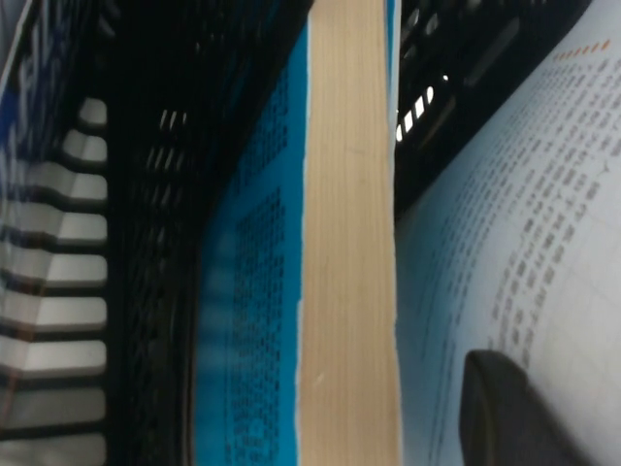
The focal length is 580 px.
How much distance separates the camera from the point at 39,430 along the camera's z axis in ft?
1.027

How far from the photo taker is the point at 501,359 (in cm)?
10.4

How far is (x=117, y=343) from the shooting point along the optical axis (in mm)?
345

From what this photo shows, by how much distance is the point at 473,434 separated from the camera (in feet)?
0.334

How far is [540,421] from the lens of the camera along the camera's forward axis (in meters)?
0.083

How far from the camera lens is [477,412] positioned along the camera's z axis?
0.317 feet
